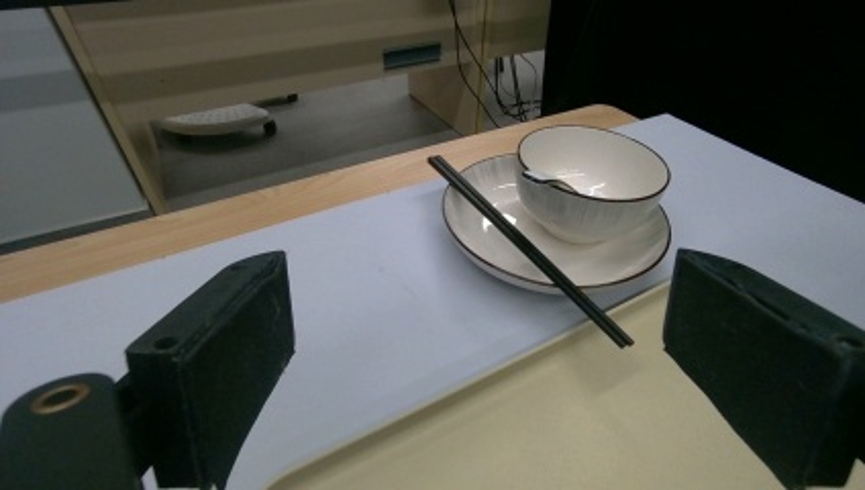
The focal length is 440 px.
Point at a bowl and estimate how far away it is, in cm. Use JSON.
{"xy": [592, 178], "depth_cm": 38.0}
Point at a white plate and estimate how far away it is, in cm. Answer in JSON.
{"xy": [602, 264], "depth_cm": 34.0}
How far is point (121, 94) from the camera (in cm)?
114.2
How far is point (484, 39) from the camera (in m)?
1.528
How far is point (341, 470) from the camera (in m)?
0.226
